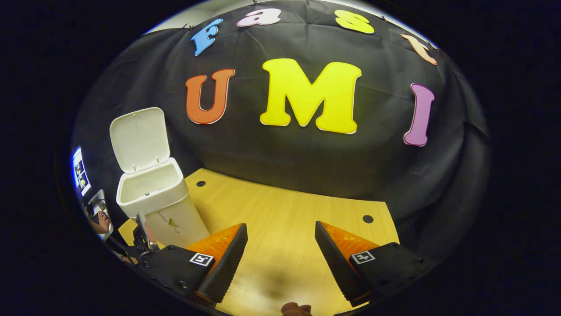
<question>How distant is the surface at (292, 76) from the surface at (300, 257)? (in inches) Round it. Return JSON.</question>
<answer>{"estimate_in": 28}</answer>
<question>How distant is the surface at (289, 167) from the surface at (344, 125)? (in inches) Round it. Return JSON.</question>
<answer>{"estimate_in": 12}</answer>
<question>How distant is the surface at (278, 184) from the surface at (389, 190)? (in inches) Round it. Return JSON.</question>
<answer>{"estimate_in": 22}</answer>
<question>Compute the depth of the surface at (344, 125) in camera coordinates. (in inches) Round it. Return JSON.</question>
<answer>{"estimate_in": 18}</answer>
